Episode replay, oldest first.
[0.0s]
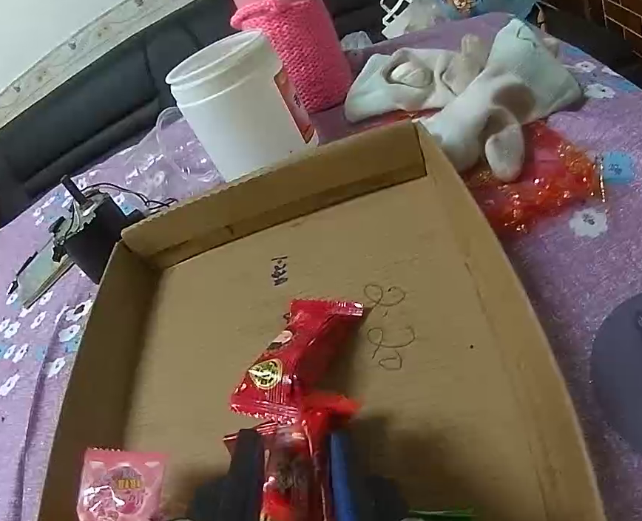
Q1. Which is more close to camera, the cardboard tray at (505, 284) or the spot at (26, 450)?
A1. The cardboard tray at (505, 284)

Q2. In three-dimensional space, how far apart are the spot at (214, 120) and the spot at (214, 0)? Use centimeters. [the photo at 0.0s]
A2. 118.8 centimetres

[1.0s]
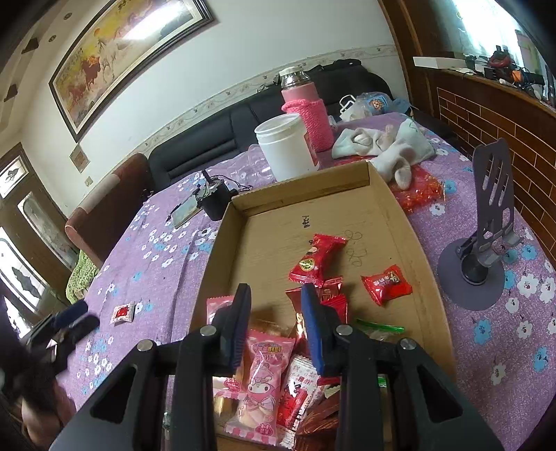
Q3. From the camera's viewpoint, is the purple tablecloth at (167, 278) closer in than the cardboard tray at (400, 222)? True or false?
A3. False

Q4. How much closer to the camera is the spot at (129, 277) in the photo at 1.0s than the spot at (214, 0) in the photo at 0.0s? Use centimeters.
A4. 86.1 centimetres

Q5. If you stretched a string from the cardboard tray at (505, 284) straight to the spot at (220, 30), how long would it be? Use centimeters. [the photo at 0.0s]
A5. 131.5 centimetres

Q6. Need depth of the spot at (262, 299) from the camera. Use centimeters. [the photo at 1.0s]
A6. 21.5 centimetres

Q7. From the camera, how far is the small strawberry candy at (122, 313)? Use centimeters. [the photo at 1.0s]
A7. 28.1 centimetres

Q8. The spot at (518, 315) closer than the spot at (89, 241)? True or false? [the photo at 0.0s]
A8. True

